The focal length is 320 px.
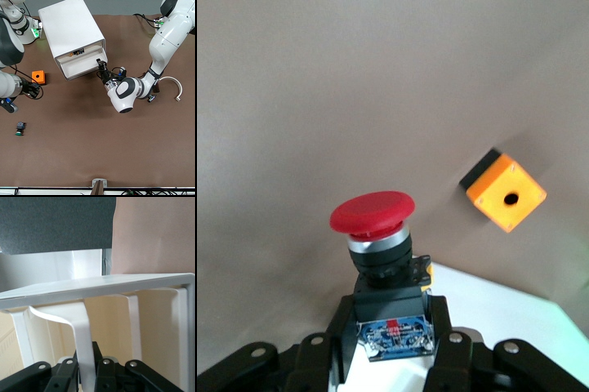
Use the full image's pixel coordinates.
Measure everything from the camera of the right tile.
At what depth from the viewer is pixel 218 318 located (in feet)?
1.660

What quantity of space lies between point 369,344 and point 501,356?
73 mm

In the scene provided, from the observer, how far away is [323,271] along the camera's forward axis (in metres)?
0.494

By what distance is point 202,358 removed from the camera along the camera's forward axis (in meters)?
0.541

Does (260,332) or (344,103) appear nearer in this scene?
(344,103)

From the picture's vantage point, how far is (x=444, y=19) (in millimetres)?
357

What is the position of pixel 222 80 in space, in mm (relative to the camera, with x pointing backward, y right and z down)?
(-358, -187, -127)

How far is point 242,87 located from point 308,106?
7.2 cm

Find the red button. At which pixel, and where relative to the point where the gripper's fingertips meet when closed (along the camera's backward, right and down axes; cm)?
(373, 215), offset (2.4, -0.9, -5.2)

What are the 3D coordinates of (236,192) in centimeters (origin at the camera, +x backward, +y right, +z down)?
(-41.9, -20.0, -0.4)

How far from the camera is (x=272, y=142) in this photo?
39.6cm

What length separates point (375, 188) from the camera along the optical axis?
442mm

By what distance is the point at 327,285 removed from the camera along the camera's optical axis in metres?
0.508

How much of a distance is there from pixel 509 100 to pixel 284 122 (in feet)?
0.941

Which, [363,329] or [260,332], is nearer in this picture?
[363,329]

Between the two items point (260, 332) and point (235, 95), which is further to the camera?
point (260, 332)

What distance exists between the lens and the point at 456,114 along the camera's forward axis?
16.07 inches

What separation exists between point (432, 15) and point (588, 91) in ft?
0.792
